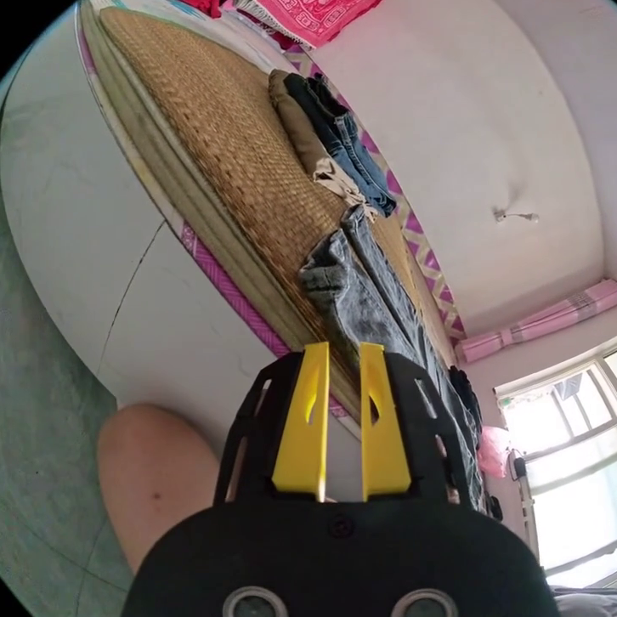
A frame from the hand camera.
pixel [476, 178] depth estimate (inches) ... 90
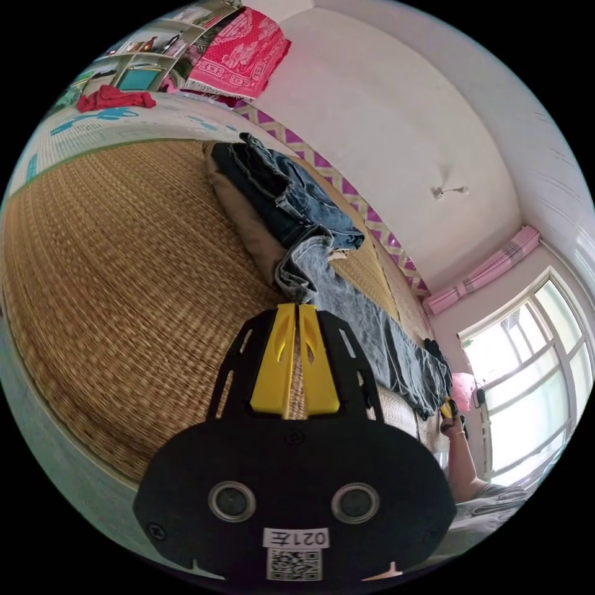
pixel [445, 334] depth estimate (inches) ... 97
